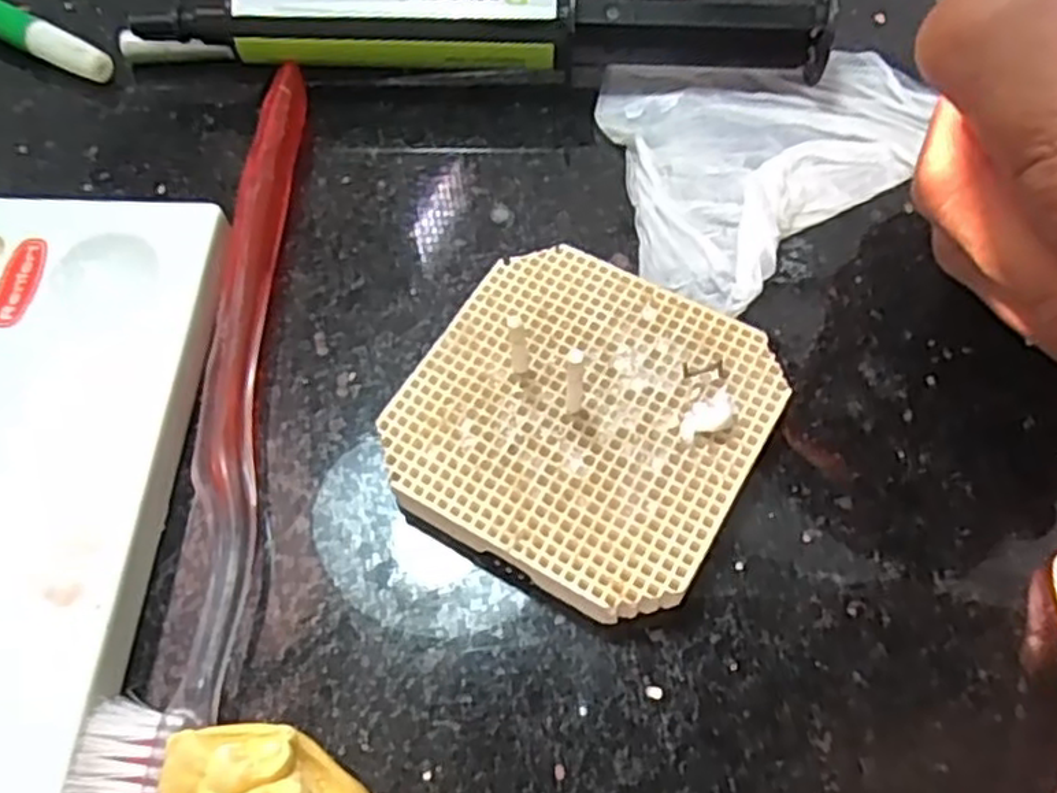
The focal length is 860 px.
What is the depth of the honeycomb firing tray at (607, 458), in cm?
16.9
